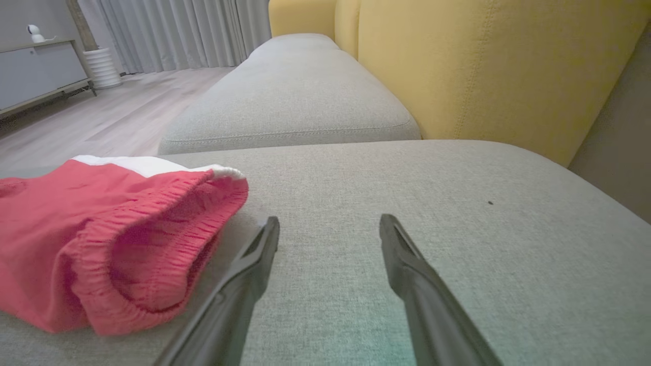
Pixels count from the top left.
distance from camera to pixel x=327, y=197? -> 22.5cm.
distance from camera to pixel x=99, y=119? -> 171.9cm.
distance from camera to pixel x=195, y=231? -> 14.7cm.
distance from camera to pixel x=573, y=229? -> 19.2cm.
distance from camera to pixel x=526, y=132? -> 45.9cm.
